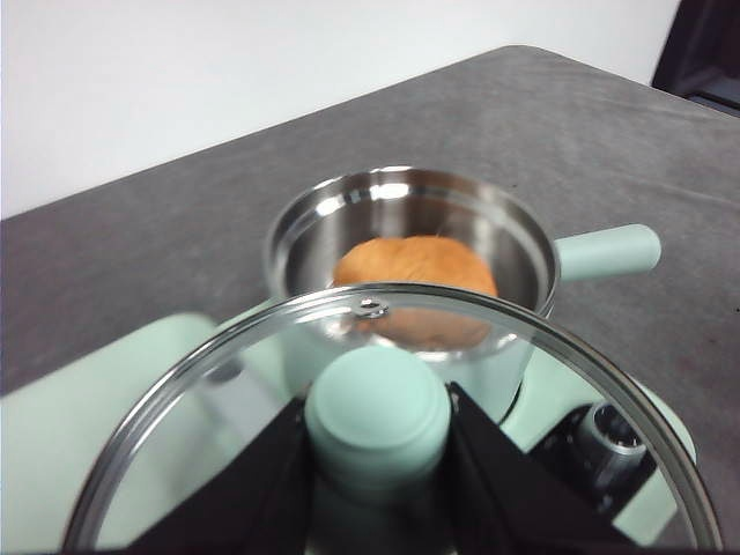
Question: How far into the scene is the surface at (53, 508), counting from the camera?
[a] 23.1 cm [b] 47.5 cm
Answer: [a]

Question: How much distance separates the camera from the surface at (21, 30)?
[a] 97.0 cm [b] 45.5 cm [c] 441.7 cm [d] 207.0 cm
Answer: [b]

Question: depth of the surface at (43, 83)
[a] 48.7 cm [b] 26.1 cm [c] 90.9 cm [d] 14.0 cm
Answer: [a]

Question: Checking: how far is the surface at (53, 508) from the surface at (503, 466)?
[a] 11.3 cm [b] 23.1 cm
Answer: [b]

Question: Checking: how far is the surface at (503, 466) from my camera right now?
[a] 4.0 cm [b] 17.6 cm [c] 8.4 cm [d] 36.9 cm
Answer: [c]

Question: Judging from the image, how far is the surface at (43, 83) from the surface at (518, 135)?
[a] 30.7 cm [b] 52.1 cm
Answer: [b]

